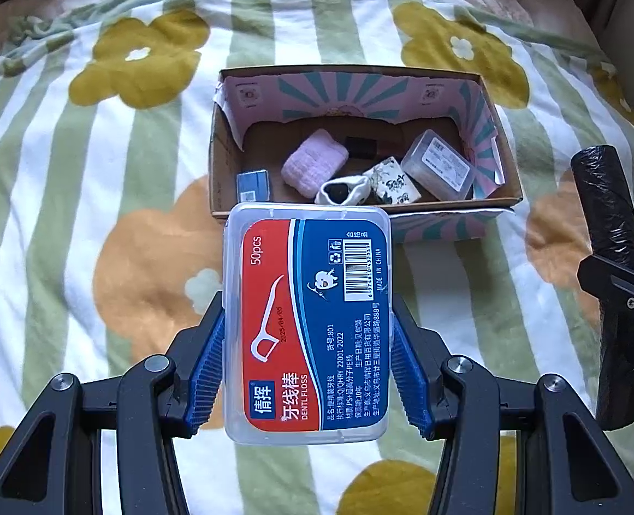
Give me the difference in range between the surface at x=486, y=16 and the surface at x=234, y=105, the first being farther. About 12.9 centimetres
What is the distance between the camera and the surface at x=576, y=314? About 35.1 centimetres
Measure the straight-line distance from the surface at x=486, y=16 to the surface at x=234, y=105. About 57.3 centimetres
